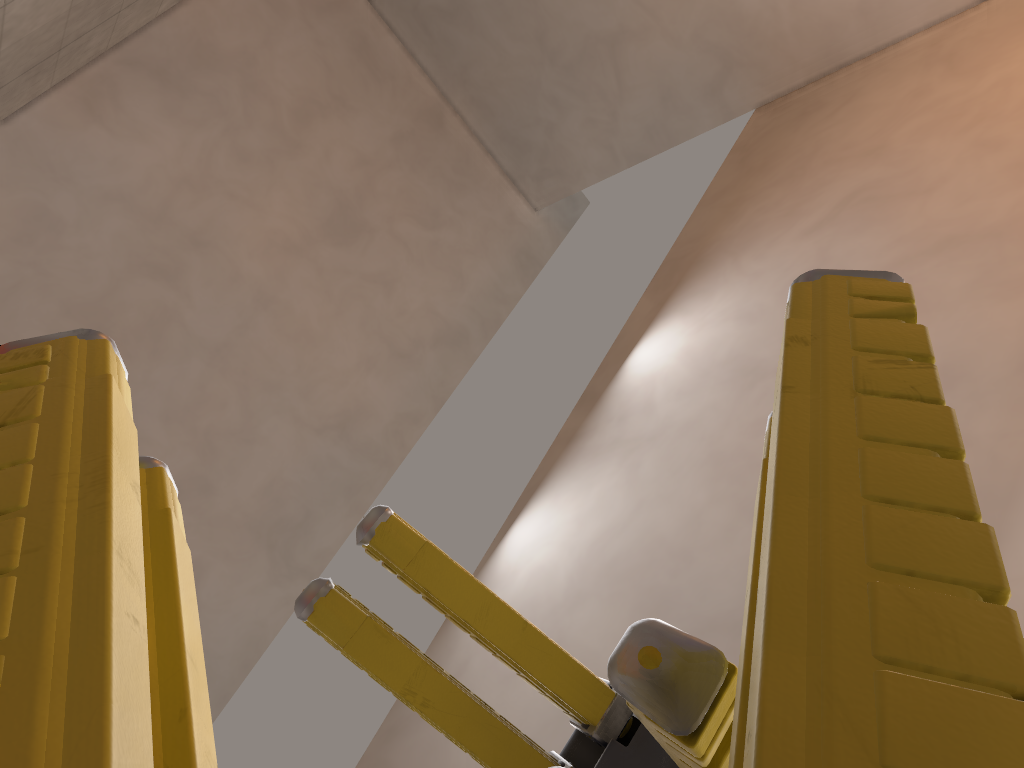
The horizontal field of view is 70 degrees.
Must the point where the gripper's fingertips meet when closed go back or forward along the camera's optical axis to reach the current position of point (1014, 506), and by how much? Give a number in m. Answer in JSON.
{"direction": "forward", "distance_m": 1.684}

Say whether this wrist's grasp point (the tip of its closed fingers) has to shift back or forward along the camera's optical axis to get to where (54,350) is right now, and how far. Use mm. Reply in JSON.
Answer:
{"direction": "back", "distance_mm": 21}

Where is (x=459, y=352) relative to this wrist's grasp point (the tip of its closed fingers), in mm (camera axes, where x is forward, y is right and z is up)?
(6060, -437, 270)

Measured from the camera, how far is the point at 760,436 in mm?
2629

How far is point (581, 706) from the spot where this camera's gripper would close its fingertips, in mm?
147

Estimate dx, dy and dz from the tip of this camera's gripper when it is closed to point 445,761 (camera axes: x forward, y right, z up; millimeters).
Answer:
(2357, -219, -1294)

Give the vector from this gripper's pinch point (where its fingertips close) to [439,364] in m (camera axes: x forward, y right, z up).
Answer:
(5.925, -0.594, 0.164)

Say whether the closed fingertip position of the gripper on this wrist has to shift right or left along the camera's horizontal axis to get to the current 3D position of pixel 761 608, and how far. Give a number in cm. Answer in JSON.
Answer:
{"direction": "right", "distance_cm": 3.6}

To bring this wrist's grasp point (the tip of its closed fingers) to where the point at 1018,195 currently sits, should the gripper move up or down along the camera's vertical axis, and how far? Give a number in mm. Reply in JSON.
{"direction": "up", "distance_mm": 685}

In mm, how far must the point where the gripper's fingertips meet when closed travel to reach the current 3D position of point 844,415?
74

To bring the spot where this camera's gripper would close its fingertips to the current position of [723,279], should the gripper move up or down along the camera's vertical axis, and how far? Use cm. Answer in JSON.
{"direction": "up", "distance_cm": 52.1}

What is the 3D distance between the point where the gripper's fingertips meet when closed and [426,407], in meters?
5.847

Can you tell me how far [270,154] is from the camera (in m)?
5.378

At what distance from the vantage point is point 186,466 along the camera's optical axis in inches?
188.63

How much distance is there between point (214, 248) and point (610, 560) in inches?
147.51

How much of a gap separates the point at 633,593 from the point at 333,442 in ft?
11.261

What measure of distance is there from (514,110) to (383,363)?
2.399m

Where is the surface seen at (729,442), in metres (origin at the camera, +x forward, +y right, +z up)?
(2.717, 0.810, -0.218)

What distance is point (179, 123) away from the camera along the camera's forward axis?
5005 mm

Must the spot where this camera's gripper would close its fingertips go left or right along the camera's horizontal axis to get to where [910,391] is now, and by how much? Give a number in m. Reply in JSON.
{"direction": "right", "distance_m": 0.064}
